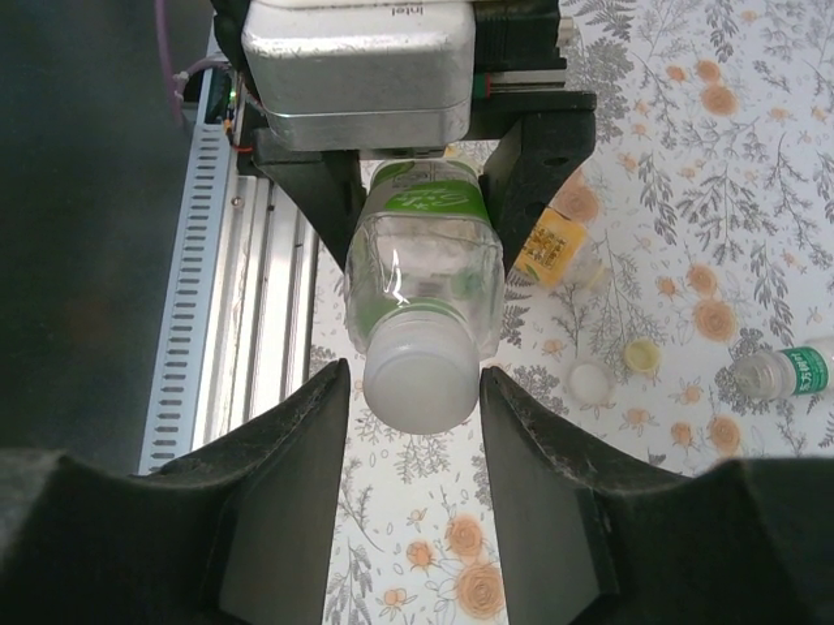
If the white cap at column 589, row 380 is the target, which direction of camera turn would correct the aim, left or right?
right

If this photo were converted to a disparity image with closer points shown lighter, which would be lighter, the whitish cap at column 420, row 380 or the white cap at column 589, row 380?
the whitish cap

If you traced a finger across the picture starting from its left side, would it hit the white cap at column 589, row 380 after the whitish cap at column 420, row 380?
yes

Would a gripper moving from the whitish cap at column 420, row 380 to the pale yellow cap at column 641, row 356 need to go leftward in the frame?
no

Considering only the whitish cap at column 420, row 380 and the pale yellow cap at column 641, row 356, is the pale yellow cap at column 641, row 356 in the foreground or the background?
the background

